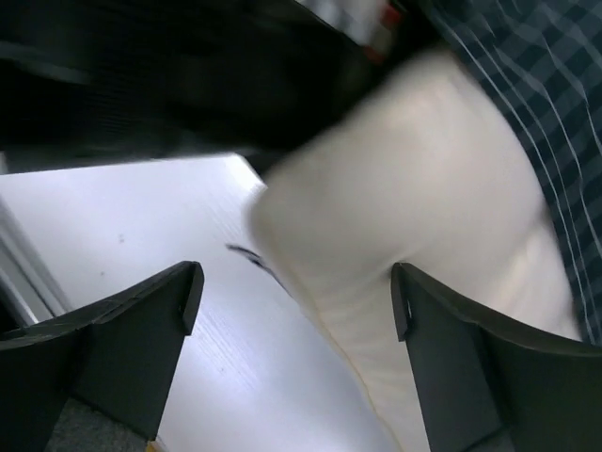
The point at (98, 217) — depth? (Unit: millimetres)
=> I'd say 381 millimetres.
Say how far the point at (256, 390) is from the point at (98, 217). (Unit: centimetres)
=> Roughly 23.7 centimetres.
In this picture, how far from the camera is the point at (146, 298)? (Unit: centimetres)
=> Maybe 10.5 centimetres.
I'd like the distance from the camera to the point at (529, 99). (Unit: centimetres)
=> 15.2 centimetres.
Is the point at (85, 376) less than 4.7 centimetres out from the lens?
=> No.
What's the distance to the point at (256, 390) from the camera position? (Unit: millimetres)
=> About 328 millimetres from the camera.
